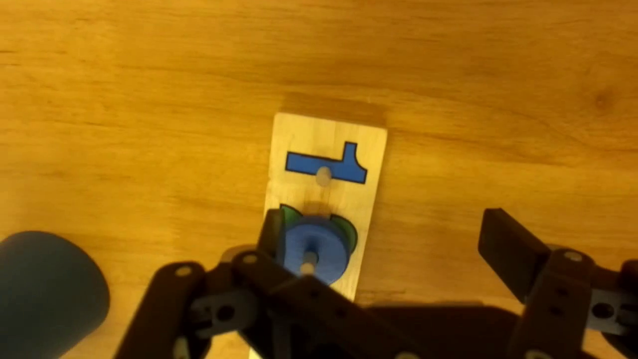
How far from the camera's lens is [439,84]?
17.0 centimetres

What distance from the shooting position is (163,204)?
20.3 cm

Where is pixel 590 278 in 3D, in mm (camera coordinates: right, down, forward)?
(78, 28, 106)

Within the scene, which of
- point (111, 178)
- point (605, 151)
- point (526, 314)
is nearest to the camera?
point (526, 314)

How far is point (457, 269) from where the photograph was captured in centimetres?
19.7

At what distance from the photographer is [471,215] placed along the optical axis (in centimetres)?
18.7

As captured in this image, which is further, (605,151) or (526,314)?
(605,151)

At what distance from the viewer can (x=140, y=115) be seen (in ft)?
0.620

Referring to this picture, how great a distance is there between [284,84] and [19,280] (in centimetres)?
16.8

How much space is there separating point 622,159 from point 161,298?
0.664 feet

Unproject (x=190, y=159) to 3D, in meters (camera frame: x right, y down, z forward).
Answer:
(-0.069, -0.011, 0.194)

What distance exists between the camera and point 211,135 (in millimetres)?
188

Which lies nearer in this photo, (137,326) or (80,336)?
(137,326)

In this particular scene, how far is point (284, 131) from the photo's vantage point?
0.584 ft

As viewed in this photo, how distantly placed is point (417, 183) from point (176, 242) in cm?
13.9

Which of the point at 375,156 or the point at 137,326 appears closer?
the point at 137,326

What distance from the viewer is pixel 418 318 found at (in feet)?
0.297

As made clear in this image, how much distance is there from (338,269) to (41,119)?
0.577 feet

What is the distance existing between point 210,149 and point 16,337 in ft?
0.420

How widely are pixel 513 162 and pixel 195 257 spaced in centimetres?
17.7

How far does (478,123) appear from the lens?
0.173 m

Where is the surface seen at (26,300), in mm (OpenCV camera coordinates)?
(-147, 60, 184)

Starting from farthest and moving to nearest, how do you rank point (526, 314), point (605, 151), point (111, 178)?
point (111, 178) > point (605, 151) > point (526, 314)
